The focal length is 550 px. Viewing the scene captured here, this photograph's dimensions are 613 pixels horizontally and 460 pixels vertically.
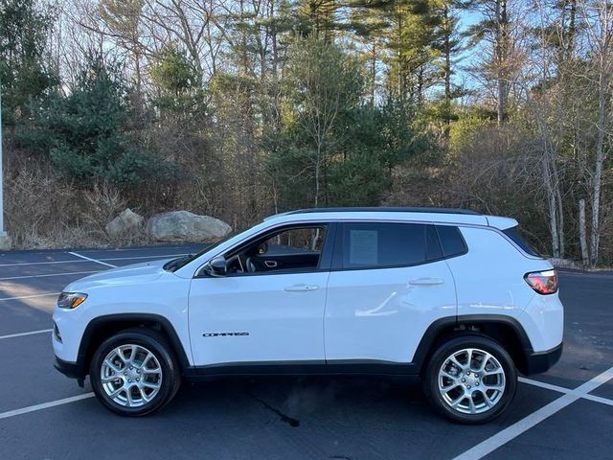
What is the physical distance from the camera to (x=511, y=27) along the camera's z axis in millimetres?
13977

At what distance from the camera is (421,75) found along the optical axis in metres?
34.8

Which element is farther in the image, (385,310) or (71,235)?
(71,235)

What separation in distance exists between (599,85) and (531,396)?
10222mm

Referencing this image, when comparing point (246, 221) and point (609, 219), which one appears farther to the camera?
point (246, 221)

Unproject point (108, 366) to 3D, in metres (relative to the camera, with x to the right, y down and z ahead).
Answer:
(-1.62, 1.12, 4.48)

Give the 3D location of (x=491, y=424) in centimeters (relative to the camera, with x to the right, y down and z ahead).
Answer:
(148, 155, 435)

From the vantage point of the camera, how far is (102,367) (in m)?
4.47

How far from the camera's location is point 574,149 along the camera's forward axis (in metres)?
13.6

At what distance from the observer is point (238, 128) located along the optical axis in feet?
72.9

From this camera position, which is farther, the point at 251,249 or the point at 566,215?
the point at 566,215

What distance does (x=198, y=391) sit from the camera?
16.6ft

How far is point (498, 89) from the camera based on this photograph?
54.9 ft

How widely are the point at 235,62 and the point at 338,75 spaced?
1285 centimetres

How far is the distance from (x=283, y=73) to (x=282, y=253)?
48.9 ft

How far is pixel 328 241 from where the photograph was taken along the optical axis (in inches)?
178

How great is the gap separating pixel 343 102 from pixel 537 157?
6.87m

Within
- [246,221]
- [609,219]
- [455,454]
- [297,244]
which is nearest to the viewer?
[455,454]

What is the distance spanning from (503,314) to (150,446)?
2.86 m

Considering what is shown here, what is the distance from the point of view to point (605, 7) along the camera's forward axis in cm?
1247

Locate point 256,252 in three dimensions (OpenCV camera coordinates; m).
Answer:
(-0.49, 0.22, 5.35)

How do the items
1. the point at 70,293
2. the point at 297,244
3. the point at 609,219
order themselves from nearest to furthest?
1. the point at 70,293
2. the point at 297,244
3. the point at 609,219

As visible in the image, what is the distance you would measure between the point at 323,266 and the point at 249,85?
2060 cm
